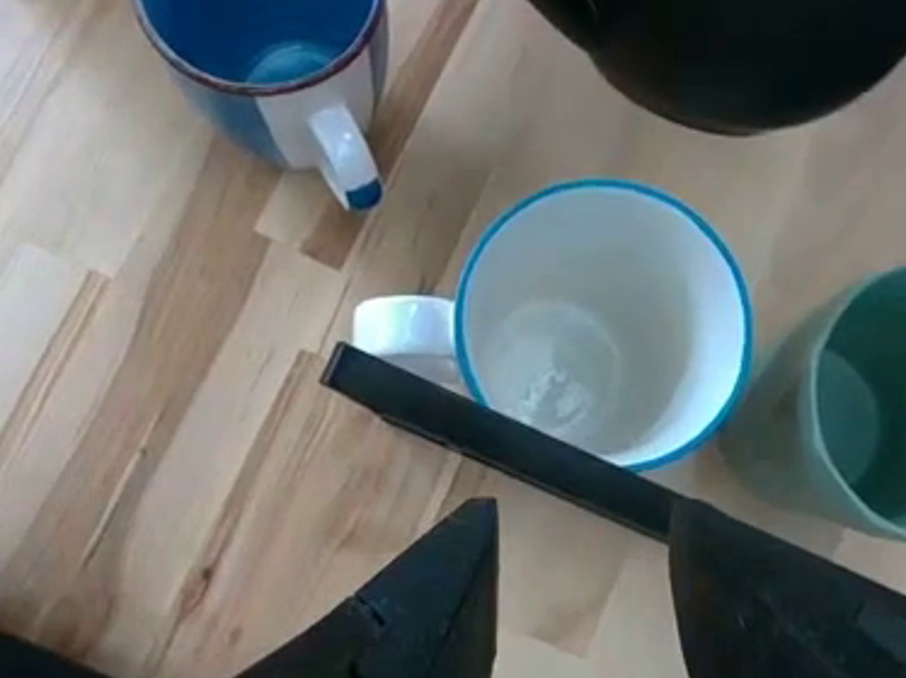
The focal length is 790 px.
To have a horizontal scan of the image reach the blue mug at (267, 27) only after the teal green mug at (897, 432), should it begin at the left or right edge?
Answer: Right.
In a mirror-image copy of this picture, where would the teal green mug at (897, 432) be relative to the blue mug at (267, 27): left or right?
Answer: Left.
